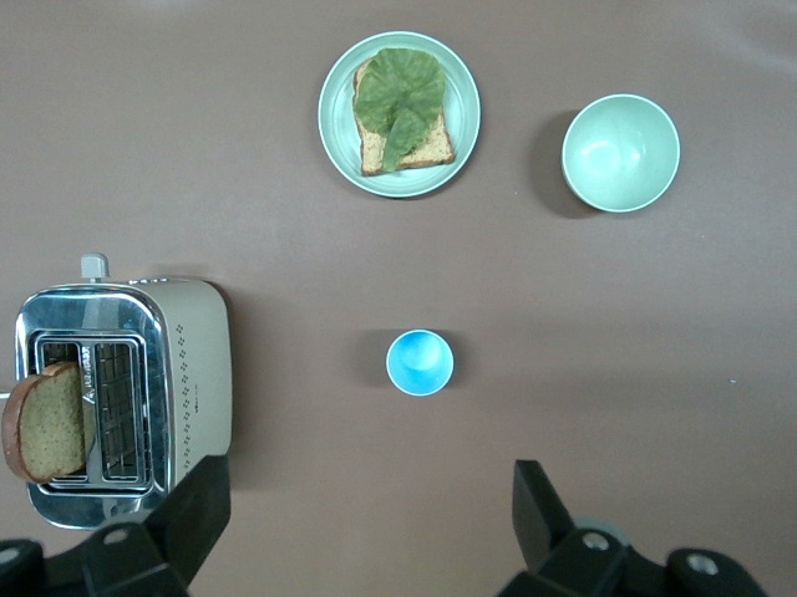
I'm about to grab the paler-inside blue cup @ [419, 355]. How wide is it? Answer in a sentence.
I'd estimate 0.082 m.
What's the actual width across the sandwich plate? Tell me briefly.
Somewhere near 0.199 m.
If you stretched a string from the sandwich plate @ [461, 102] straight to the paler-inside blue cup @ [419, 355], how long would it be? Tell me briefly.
~0.323 m
